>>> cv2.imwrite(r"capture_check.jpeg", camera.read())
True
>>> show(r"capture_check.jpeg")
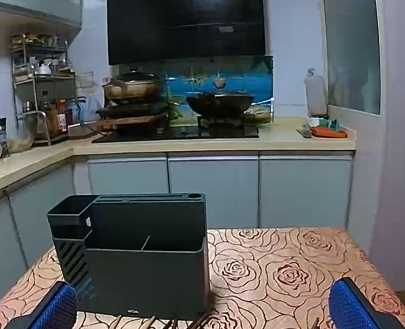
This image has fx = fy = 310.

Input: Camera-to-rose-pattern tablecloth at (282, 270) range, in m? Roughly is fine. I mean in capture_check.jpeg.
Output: It's about 0.5 m away.
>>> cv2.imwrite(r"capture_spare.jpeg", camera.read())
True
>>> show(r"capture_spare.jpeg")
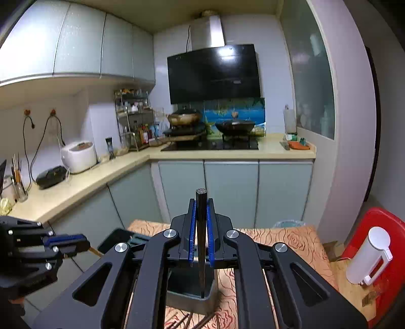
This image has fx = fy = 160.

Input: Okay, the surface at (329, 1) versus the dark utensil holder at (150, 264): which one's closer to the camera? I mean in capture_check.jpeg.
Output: The dark utensil holder at (150, 264), it seems.
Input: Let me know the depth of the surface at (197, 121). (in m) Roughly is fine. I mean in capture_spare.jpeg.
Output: I'd estimate 1.3 m.
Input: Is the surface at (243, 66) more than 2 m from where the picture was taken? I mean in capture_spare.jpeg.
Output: no
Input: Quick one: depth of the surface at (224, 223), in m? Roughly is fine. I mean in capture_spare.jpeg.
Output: About 0.1 m from the camera.
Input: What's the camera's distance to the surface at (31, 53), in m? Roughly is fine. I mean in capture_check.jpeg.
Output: About 1.4 m from the camera.
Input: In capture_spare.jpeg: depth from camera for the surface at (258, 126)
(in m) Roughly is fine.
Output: That's 1.4 m.
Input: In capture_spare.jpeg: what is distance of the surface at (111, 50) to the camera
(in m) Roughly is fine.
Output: Roughly 0.9 m.
